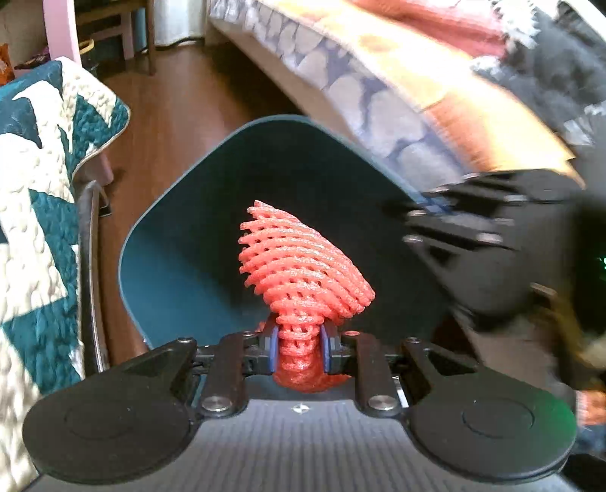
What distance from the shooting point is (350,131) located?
1.379 feet

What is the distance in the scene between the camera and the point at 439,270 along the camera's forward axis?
5.05 inches

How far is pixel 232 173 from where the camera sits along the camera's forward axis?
255mm

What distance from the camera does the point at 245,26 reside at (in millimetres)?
671

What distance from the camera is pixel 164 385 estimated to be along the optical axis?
0.062m

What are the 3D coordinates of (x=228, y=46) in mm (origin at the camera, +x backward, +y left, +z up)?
(-1213, 386, 1116)

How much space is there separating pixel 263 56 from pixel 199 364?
82.0 centimetres

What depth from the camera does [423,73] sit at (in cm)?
29.1

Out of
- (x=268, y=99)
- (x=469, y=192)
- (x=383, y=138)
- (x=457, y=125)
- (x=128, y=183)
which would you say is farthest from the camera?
(x=268, y=99)

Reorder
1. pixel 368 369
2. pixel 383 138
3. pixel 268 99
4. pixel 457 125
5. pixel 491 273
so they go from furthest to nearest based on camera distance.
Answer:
pixel 268 99 → pixel 383 138 → pixel 457 125 → pixel 491 273 → pixel 368 369

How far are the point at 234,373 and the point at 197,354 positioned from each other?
22 mm

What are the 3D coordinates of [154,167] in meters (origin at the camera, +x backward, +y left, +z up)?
(-0.639, 0.372, 0.217)

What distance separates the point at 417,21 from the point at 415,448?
746mm

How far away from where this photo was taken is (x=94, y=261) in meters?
0.378

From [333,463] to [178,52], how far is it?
1.673m

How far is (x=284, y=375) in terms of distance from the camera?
11.9 cm

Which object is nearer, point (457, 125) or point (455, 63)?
point (457, 125)

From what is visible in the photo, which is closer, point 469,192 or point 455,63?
point 469,192

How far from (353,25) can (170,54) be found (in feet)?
4.089

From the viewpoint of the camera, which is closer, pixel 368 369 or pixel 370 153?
pixel 368 369

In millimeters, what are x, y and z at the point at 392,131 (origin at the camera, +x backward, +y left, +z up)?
(-339, -122, 159)

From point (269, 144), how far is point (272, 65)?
0.544 m

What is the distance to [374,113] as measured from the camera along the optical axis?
35.9 cm
